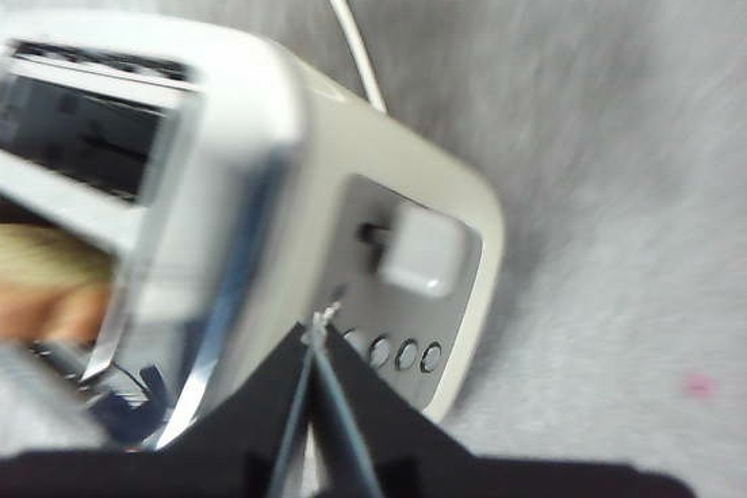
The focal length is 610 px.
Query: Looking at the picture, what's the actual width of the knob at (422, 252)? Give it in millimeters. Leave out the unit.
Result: 25
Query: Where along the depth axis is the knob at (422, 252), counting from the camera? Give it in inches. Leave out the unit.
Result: 8
